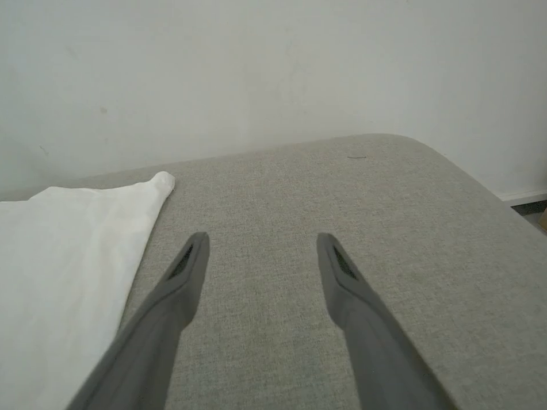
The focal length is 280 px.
Prompt: At what distance from the camera does the point at [287, 230] appear?
Response: I'd estimate 230 millimeters.

Prompt: What is the distance between the camera and the point at [277, 337]?
Response: 160 millimeters, roughly.

Prompt: Which sits closer to the camera, the point at [270, 331] or the point at [288, 103], in this frame?
Response: It's the point at [270, 331].

Prompt: Tell me if the point at [310, 135] is beyond 400 millimeters from the camera. Answer yes or no.
Response: Yes.

Prompt: Depth reading at the point at [12, 379]?
Response: About 144 millimeters from the camera.

